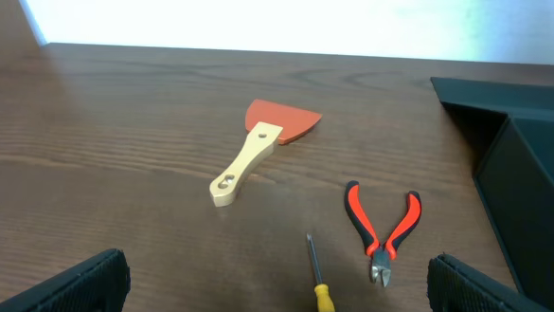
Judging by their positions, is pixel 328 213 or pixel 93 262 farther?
pixel 328 213

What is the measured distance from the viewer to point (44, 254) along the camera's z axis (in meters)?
0.264

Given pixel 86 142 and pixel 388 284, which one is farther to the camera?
pixel 86 142

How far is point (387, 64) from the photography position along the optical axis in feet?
1.802

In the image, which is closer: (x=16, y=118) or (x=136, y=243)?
(x=136, y=243)

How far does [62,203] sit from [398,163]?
1.182 ft

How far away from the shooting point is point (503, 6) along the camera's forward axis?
50.1 cm

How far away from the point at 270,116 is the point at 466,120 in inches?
10.52

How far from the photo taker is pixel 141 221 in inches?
11.44

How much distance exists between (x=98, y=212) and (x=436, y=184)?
0.345 meters

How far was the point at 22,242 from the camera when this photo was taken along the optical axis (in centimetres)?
27.4

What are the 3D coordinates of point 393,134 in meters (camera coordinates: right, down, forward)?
(0.149, -0.028, 0.393)

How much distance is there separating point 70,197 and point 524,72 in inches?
27.47

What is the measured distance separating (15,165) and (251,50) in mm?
417

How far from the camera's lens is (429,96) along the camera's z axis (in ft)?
1.530

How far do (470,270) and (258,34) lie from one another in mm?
579

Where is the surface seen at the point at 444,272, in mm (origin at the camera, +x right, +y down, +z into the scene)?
(48, 33, 86)

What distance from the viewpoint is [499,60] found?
55.7 cm

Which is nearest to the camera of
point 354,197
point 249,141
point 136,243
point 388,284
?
point 388,284

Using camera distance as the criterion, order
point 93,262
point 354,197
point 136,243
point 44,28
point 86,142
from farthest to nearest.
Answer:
1. point 44,28
2. point 86,142
3. point 354,197
4. point 136,243
5. point 93,262

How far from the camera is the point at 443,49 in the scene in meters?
0.559

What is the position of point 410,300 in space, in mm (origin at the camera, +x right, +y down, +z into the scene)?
(102, 110, 231)

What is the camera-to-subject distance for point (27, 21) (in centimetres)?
61.6
